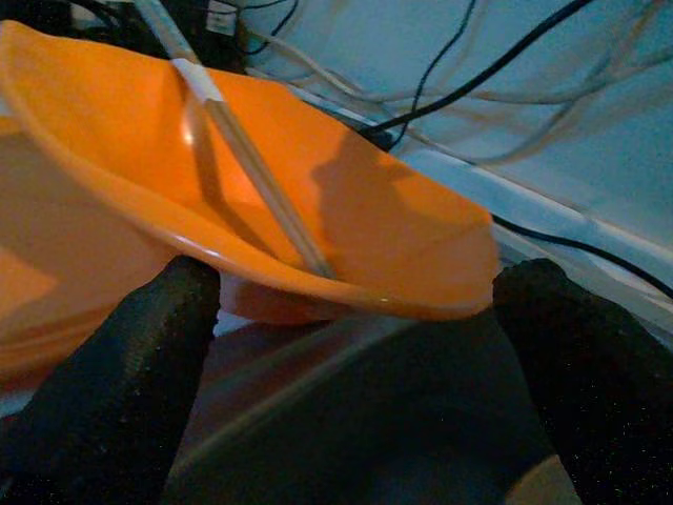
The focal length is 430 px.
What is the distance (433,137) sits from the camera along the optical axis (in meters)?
0.443

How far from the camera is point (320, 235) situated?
215 mm

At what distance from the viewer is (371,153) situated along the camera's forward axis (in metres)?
0.235

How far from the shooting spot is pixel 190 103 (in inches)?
7.47

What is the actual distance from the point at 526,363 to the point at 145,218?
8.5 centimetres

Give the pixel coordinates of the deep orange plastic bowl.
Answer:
(262,200)

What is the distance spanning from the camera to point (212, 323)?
92mm

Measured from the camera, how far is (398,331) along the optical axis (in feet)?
0.712

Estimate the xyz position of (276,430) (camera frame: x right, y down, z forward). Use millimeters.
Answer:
(-22, 71, 158)

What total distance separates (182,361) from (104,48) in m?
0.139

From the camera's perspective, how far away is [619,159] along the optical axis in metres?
0.335

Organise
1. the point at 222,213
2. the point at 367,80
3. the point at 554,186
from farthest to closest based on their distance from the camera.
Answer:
1. the point at 367,80
2. the point at 554,186
3. the point at 222,213

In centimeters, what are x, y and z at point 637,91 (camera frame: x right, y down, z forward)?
(22.9, -11.3, 31.6)

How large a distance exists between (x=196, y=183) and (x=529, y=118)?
1.001ft

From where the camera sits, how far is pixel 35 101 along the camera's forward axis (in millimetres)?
106

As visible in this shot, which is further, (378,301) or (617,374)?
(378,301)

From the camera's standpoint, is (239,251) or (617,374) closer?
(617,374)

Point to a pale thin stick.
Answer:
(238, 142)
